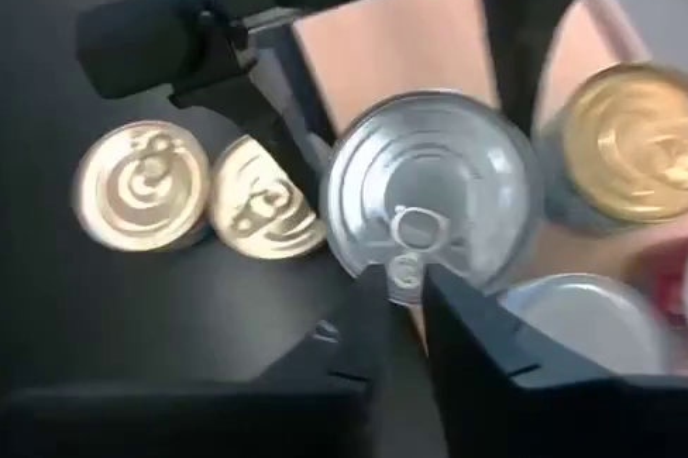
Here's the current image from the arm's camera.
Q1. From the camera's view, which side of the gold lid located at x=646, y=120 should you push, right or left, to slide it toward the silver lid located at x=433, y=182?
A1. Right

Q2. If the image were rotated 180 degrees, which side of the gold lid located at x=646, y=120 would the silver lid located at x=433, y=182 be on, left or right?
A2. Right

